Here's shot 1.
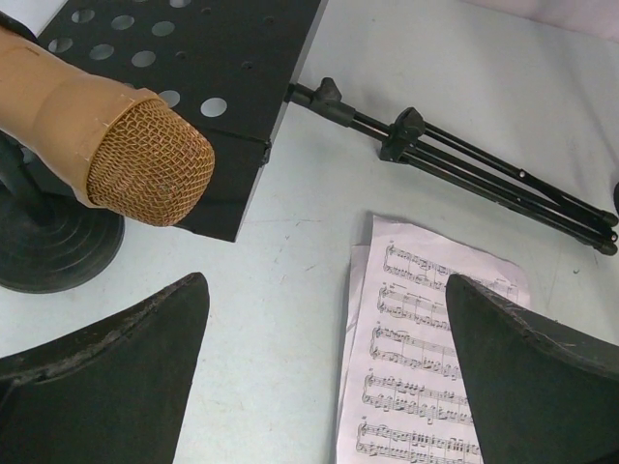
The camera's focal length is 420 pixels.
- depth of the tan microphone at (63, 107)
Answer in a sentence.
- The camera is separated from the tan microphone at (63, 107) by 14.4 cm.
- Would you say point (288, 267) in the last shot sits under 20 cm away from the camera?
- No
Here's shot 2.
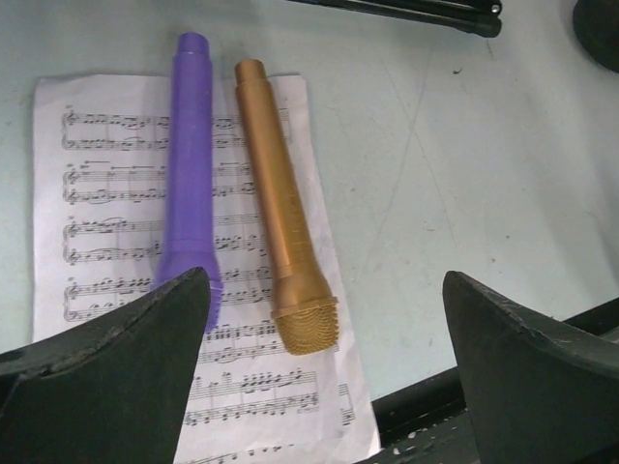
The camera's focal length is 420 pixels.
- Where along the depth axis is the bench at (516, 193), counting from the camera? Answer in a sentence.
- The bench at (516, 193) has a depth from the camera of 37.6 cm.
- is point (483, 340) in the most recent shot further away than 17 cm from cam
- No
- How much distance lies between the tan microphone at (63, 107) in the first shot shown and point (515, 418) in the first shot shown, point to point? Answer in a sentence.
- The tan microphone at (63, 107) in the first shot shown and point (515, 418) in the first shot shown are 16.4 cm apart.
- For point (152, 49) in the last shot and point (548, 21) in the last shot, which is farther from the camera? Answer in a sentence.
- Checking point (152, 49) in the last shot against point (548, 21) in the last shot, the farther from the camera turns out to be point (548, 21) in the last shot.
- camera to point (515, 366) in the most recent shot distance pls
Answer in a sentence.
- The distance between the lens and point (515, 366) in the most recent shot is 9.2 cm.
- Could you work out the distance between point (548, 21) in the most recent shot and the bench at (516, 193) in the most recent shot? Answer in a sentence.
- Point (548, 21) in the most recent shot and the bench at (516, 193) in the most recent shot sit about 19.8 cm from each other.
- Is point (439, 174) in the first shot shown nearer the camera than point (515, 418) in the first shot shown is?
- No
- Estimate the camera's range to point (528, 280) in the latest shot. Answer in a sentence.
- Point (528, 280) in the latest shot is at a depth of 36.1 cm.
